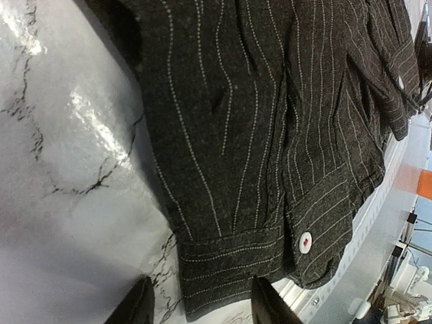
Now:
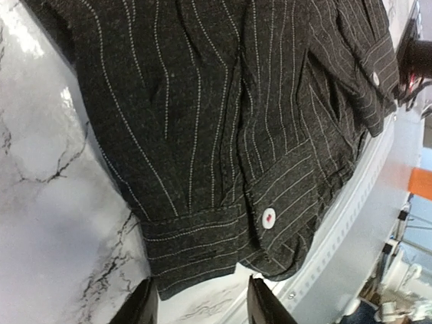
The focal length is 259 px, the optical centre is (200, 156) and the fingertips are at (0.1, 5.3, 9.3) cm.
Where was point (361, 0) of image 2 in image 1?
[387, 4]
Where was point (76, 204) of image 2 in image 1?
[118, 217]
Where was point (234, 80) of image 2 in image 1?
[281, 96]
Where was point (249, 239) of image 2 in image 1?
[282, 262]
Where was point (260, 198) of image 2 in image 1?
[299, 220]
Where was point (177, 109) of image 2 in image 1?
[236, 124]
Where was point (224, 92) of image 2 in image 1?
[272, 108]
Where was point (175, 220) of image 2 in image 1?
[217, 240]
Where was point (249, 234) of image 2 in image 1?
[283, 257]
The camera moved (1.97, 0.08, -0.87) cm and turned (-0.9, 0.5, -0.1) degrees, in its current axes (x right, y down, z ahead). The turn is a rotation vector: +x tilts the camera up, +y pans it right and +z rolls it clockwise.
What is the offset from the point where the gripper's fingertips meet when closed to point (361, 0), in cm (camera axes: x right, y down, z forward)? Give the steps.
In image 1: (387, 4)
Lens distortion: too large to triangulate
Depth ≈ 15.1 cm
Right of the camera ≈ 12.8 cm
Down from the camera ≈ -12.4 cm
Offset = (right, down, depth) − fingertips = (12.8, -12.4, 15.1) − (0.1, 5.3, 9.3) = (12.7, -17.7, 5.8) cm
If I closed now, would that point be between the fingertips? no
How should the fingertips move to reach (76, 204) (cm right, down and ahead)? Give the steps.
In image 1: (118, 217)
Lens distortion: too large to triangulate
Depth ≈ 9.1 cm
Right of the camera ≈ -4.8 cm
Down from the camera ≈ 1.8 cm
Offset = (right, down, depth) − fingertips = (-4.8, 1.8, 9.1) − (0.1, 5.3, 9.3) = (-4.9, -3.5, -0.2) cm
If I closed now, would that point be between the fingertips? no
